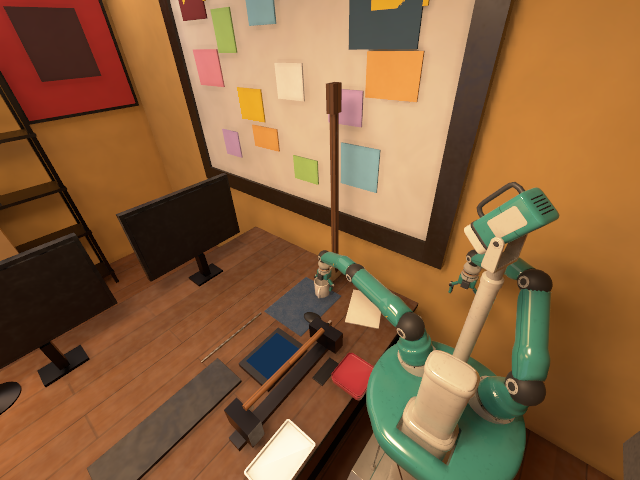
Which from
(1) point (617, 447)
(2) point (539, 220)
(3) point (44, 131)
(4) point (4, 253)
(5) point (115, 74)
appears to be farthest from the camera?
(5) point (115, 74)

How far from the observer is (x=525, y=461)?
165.4 cm

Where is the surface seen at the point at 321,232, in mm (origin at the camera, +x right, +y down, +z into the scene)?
(11, -55, 2158)

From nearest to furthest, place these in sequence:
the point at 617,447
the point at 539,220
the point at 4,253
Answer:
the point at 539,220 → the point at 617,447 → the point at 4,253

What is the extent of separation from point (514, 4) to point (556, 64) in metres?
0.244

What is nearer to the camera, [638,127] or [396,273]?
[638,127]

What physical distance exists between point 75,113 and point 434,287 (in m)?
3.278

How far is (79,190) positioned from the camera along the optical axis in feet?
9.327

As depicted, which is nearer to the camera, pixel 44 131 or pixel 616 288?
pixel 616 288

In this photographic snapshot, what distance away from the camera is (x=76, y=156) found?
2.738 m

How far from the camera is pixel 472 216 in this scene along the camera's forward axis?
139.8 centimetres

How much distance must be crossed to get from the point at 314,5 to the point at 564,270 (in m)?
1.629

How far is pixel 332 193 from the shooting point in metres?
1.540

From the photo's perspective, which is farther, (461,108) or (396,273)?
(396,273)

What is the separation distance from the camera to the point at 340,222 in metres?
1.897

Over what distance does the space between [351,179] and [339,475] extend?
1.659m

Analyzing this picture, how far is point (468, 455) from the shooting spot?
942 millimetres

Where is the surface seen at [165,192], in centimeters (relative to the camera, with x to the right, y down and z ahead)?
(-184.1, -56.6, 350.0)

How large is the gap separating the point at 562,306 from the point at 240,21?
222.3 cm

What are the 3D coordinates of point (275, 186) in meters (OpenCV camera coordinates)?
(-0.331, -0.398, 2.187)

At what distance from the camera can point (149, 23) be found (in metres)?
2.296

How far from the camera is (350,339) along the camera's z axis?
4.881ft

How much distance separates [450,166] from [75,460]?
1.889m
